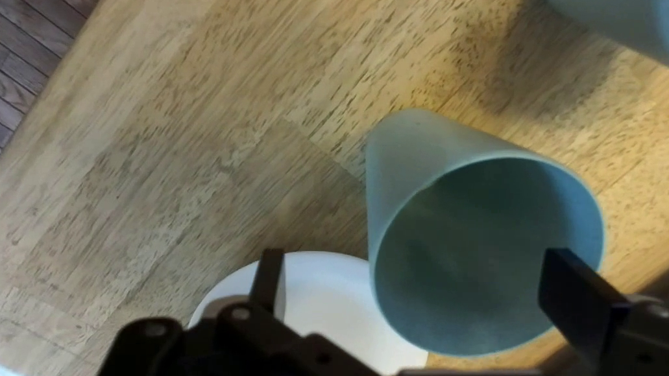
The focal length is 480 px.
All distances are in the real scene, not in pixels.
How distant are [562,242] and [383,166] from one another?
8.0 cm

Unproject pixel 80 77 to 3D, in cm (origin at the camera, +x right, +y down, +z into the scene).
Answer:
(-13.9, -6.1, 26.1)

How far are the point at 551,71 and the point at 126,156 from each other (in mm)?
253

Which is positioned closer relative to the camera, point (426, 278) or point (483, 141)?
point (483, 141)

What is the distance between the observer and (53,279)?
311 mm

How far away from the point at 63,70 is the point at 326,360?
24.6 centimetres

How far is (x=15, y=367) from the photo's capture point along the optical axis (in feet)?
1.112

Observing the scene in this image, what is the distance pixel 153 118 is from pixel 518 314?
0.217 metres

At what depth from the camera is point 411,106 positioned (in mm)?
282

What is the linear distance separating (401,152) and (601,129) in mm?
167

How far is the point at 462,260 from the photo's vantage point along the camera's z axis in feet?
0.787

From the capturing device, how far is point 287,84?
10.69 inches

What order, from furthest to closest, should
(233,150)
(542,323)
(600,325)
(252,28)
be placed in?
(233,150) > (252,28) > (542,323) > (600,325)

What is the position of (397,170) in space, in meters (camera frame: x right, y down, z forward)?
(0.025, -0.007, 0.189)

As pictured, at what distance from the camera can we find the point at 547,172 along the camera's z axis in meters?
0.191

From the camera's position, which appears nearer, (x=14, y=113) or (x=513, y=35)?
(x=513, y=35)

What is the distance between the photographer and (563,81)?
0.931ft

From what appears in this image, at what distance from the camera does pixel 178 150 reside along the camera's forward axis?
282 millimetres

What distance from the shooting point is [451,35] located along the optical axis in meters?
0.268

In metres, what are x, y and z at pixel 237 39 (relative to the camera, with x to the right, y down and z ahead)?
(-0.053, -0.080, 0.259)

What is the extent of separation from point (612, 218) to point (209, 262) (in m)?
0.274

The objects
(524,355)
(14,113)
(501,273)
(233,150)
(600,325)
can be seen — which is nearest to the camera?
(600,325)
